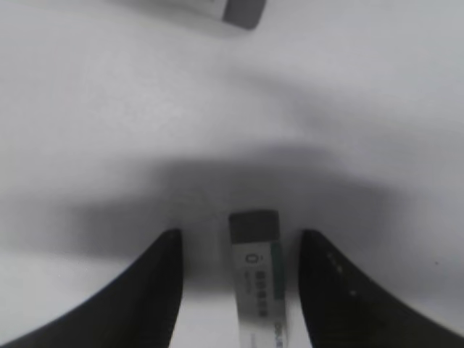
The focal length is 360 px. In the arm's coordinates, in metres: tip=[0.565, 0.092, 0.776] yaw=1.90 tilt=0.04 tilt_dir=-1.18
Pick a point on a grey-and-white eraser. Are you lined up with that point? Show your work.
Grey-and-white eraser: pixel (257, 286)
Where the gripper would land: (239, 255)
Error right in the picture ≈ 0.005 m
Error up in the picture ≈ -0.006 m
Picture right, in the arm's axes = (cos(yaw), sin(yaw)) = (cos(1.90), sin(1.90)) = (-0.323, 0.946)
Picture up, in the arm's axes = (-sin(yaw), cos(yaw)) = (-0.946, -0.323)
Move = error right · picture right + error up · picture up = 0.005 · (-0.323, 0.946) + (-0.006) · (-0.946, -0.323) = (0.004, 0.007) m
Target = tip + move = (0.565, 0.092) + (0.004, 0.007) = (0.569, 0.099) m
Distance to move = √(0.004² + 0.007²) = 0.008 m
Lined up (within 0.02 m)? 0.008 < 0.02, so yes
